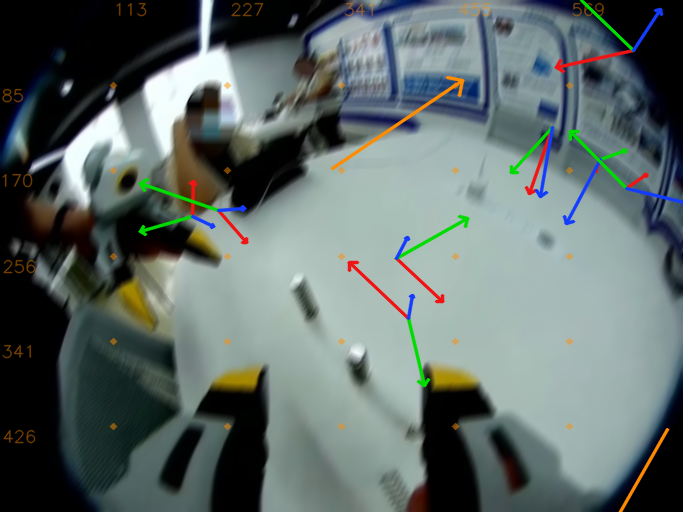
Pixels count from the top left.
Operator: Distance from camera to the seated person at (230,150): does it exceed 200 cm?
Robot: No
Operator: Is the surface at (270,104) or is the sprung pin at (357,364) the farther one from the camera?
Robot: The surface at (270,104) lies farther out.
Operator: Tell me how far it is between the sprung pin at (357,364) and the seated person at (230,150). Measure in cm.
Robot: Roughly 89.7 cm.
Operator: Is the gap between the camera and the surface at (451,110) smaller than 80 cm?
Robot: No
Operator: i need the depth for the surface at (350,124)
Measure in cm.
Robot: Somewhere near 322.1 cm.
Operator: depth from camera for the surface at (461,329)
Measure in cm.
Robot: Estimated at 21.4 cm.
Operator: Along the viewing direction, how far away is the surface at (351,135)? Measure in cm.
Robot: Looks like 339.0 cm.
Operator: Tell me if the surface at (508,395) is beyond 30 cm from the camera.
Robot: No
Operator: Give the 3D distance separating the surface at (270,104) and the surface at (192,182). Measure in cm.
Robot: Somewhere around 395.8 cm.
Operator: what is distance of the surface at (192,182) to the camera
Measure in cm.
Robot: Approximately 51.4 cm.
